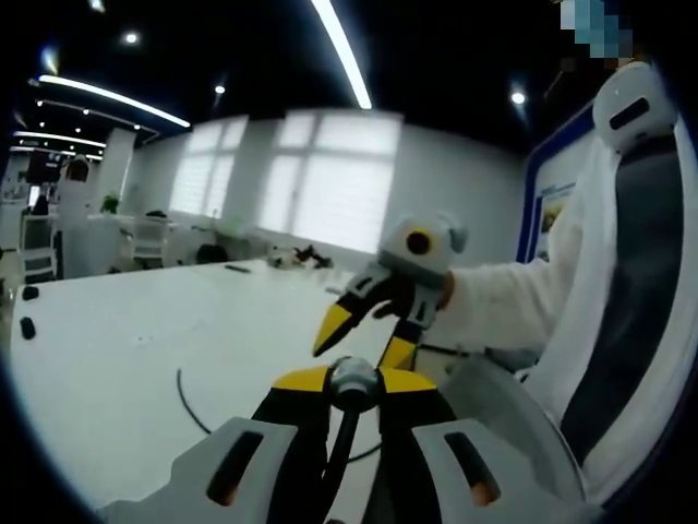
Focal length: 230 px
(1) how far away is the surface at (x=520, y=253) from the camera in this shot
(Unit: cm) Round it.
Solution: Around 202 cm.
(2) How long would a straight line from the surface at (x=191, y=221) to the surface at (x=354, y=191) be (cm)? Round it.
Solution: The distance is about 268 cm.
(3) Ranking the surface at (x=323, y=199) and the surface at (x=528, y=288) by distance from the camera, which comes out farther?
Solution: The surface at (x=323, y=199) is further away.
